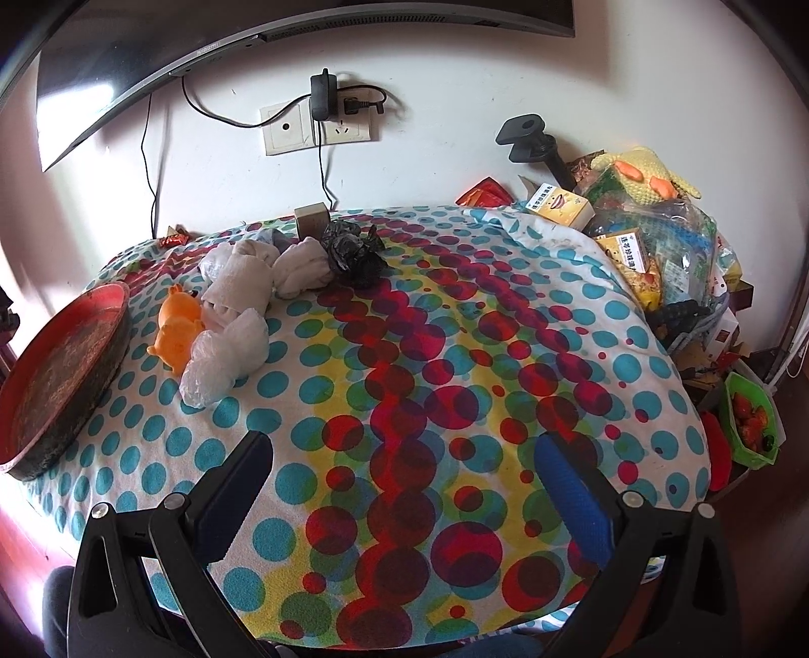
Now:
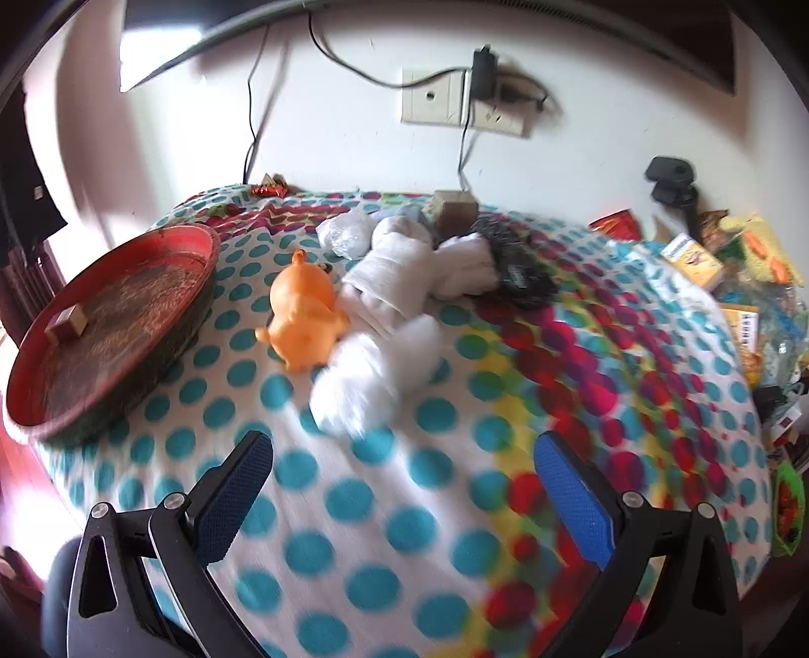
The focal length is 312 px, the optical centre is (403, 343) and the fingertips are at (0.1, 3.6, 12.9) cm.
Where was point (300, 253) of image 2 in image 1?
[173, 287]
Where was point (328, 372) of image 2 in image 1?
[188, 364]
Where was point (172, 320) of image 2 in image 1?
[96, 357]
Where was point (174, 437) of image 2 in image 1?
[106, 440]
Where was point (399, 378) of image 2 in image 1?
[234, 358]
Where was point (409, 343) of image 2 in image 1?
[235, 331]
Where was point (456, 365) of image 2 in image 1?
[292, 344]
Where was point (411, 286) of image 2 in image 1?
[245, 291]
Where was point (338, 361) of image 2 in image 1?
[193, 355]
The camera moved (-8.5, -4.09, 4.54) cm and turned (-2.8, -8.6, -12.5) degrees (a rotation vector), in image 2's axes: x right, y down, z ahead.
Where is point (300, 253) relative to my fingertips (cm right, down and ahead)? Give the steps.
Match in image 1: (173, 287)
Lens distortion: too large to triangulate
Depth by eye ~ 20.3 cm
Right of the camera ~ -7.2 cm
Down from the camera ~ -6.3 cm
From the fingertips = (right, down, depth) - fingertips = (-7.2, -6.3, 20.3) - (0.1, 3.6, 12.9) = (-7.3, -9.9, 7.4) cm
Is that point where the fingertips would close? no
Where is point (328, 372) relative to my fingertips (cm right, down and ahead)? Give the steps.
Match in image 1: (188, 364)
Lens distortion: too large to triangulate
Depth by eye ~ 16.2 cm
Right of the camera = (x - centre x) * depth / focal length = (328 - 403) * 16.2 / 312 = -3.9 cm
Down from the camera = (y - centre y) * depth / focal length = (372 - 343) * 16.2 / 312 = 1.5 cm
From the fingertips = (right, down, depth) - fingertips = (-3.9, 1.5, 16.2) - (0.1, 3.6, 12.9) = (-4.0, -2.1, 3.3) cm
Is that point where the fingertips would close? no
